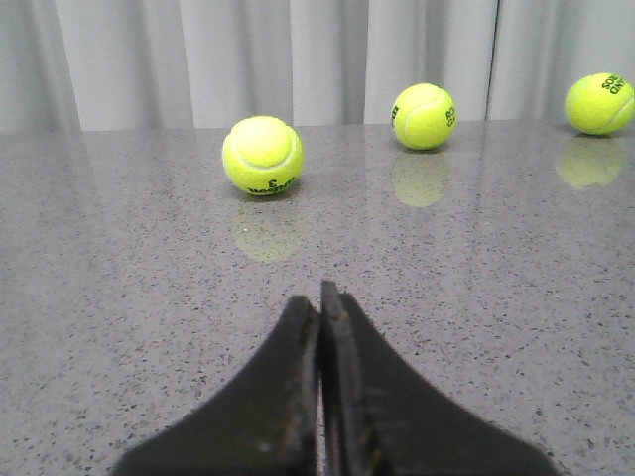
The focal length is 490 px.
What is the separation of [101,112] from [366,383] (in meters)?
0.672

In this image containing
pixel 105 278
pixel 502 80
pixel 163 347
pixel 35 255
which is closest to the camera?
pixel 163 347

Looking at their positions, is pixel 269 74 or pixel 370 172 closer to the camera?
pixel 370 172

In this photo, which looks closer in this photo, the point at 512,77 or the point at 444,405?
the point at 444,405

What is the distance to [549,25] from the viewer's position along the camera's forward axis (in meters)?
0.616

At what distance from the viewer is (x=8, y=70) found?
64.9cm

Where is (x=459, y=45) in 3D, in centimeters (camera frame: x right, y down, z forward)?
(17.6, -21.2, 60.7)

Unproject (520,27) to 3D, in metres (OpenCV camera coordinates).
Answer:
(0.244, -0.228, 0.592)

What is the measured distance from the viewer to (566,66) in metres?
0.632

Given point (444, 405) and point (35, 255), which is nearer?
point (444, 405)

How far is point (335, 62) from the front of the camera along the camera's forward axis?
622 mm

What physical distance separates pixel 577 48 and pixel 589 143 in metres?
0.167

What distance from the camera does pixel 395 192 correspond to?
0.428 meters

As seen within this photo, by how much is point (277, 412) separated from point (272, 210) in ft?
1.112

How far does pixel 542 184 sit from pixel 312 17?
0.341 m

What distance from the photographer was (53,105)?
685 millimetres

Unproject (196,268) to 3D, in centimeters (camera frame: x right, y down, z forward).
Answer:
(-8.0, 3.4, 32.1)

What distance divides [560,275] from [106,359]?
9.99 inches

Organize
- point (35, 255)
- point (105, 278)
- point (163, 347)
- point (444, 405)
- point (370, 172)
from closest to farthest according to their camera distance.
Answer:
point (444, 405) → point (163, 347) → point (105, 278) → point (35, 255) → point (370, 172)

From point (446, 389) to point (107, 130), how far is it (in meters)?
0.612

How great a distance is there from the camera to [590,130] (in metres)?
0.536

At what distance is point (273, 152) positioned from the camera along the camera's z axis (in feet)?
1.311

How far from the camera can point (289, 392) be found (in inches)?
2.96
